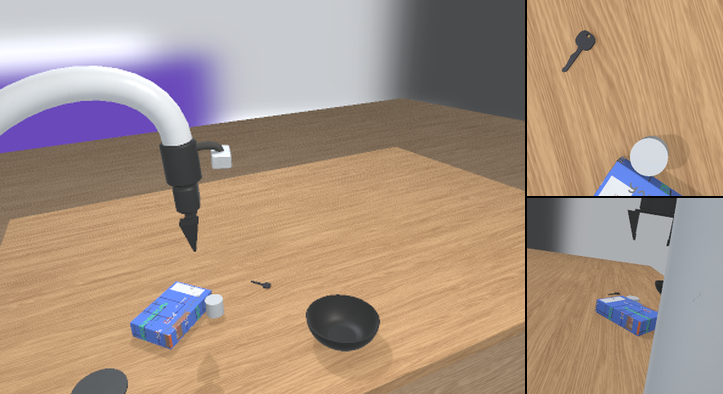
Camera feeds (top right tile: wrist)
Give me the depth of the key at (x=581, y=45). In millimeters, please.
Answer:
352
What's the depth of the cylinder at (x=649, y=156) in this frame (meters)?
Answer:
0.303
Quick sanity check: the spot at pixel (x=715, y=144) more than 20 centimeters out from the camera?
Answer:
Yes.
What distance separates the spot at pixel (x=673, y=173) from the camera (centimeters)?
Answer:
33.2
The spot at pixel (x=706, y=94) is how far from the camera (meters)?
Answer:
0.331
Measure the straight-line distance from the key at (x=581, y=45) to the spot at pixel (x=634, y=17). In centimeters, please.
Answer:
6.4
